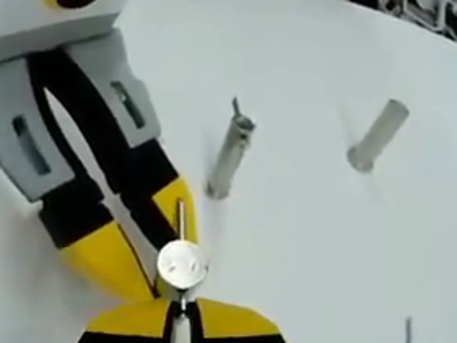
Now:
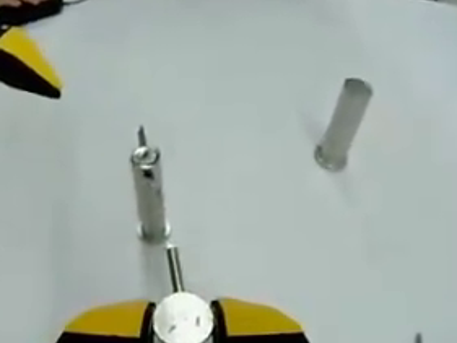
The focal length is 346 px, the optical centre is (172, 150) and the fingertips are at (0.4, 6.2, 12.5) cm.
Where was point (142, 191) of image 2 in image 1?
[231, 151]
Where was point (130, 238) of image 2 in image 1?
[194, 190]
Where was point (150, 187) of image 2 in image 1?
[240, 149]
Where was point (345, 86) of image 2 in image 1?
[388, 105]
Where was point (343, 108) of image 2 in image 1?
[382, 122]
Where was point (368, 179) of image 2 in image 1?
[388, 187]
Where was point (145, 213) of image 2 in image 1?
[219, 171]
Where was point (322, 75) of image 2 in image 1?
[363, 89]
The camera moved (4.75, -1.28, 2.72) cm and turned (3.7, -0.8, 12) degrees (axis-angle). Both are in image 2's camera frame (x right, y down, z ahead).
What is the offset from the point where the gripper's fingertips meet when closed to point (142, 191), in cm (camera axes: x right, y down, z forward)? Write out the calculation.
Same point in image 1: (231, 151)
Lens distortion: small
Corrected for the turn = (231, 151) rotated by (-3.7, 0.8, -12) degrees = (237, 160)
Parallax in x = 237 - 142 = 95 px
Pixels from centre = 237 - 172 = 65 px
Depth = (focal length * move right - pixels from centre * move ahead) / parallax = (346 * 4.75 - 65 * 2.72) / 95 = (1643.5 - 176.8) / 95 = 1466.7 / 95 = 15.4 cm
Right of the camera = (x - centre x) * depth / focal length = (142 - 172) * 15.4 / 346 = -1.3 cm
Down from the camera = (y - centre y) * depth / focal length = (191 - 150) * 15.4 / 346 = 1.8 cm
From the fingertips = (right, down, depth) - fingertips = (-1.3, 1.8, 15.4) - (0.4, 6.2, 12.5) = (-1.7, -4.4, 2.9) cm
If I closed now, would that point be between the fingertips? no
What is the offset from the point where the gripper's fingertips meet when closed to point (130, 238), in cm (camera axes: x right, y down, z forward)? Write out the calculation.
Same point in image 1: (194, 190)
Lens distortion: small
Corrected for the turn = (194, 190) rotated by (-3.7, 0.8, -12) degrees = (209, 207)
Parallax in x = 209 - 130 = 79 px
Pixels from centre = 209 - 172 = 37 px
Depth = (focal length * move right - pixels from centre * move ahead) / parallax = (346 * 4.75 - 37 * 2.72) / 79 = (1643.5 - 100.64) / 79 = 1542.86 / 79 = 19.5 cm
Right of the camera = (x - centre x) * depth / focal length = (130 - 172) * 19.5 / 346 = -2.4 cm
Down from the camera = (y - centre y) * depth / focal length = (238 - 150) * 19.5 / 346 = 5.0 cm
From the fingertips = (right, down, depth) - fingertips = (-2.4, 5.0, 19.5) - (0.4, 6.2, 12.5) = (-2.8, -1.2, 7.0) cm
If I closed now, would that point be between the fingertips? no
